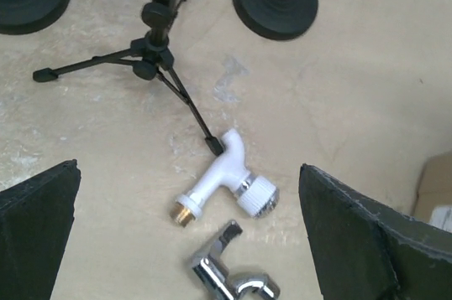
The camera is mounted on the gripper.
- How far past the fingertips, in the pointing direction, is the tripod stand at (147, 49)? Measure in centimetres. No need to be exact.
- Approximately 18 centimetres.
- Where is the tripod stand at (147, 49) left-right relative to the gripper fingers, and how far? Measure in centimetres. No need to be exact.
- 5 centimetres to the left or so.
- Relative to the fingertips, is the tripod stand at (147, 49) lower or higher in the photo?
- The tripod stand at (147, 49) is higher in the photo.
